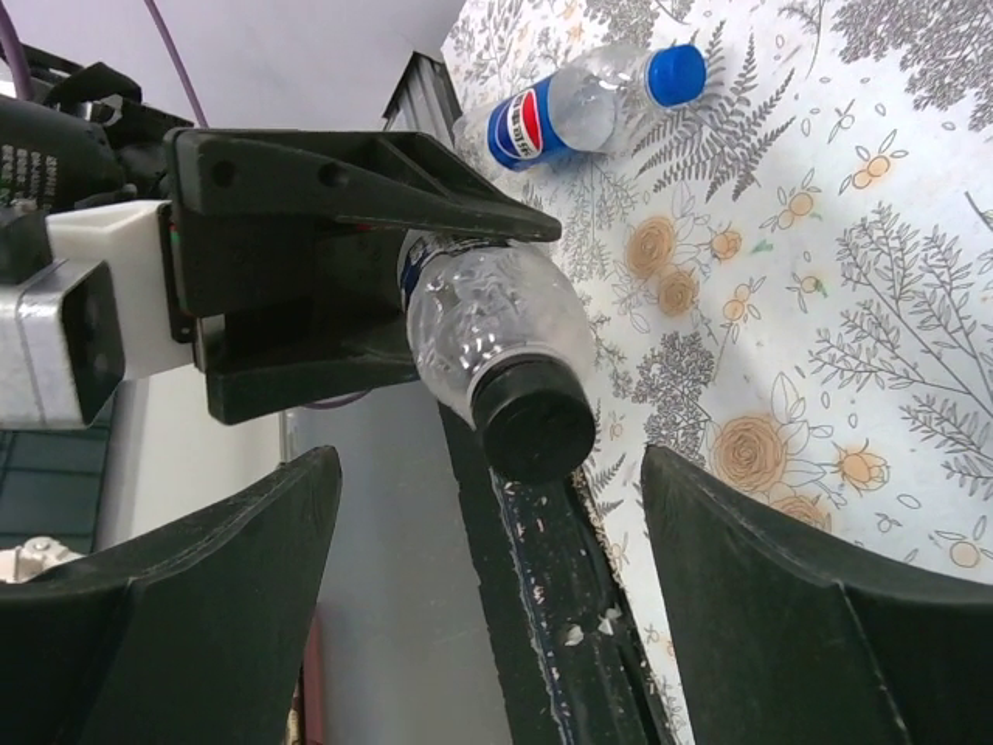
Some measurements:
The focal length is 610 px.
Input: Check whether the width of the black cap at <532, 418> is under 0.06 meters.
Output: yes
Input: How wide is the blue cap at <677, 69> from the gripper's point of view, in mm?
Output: 32 millimeters
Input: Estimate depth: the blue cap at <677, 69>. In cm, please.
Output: 33.1 centimeters
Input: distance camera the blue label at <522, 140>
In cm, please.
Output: 42.9 centimeters
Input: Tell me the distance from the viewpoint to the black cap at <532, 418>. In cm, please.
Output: 14.6 centimeters
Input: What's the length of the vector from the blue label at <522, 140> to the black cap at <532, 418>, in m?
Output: 0.335 meters
